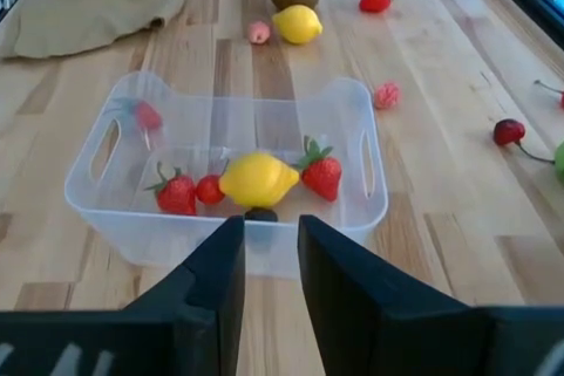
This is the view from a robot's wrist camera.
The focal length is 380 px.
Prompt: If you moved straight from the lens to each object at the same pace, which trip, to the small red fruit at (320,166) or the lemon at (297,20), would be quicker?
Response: the small red fruit

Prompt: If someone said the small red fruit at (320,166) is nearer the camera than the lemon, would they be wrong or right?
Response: right

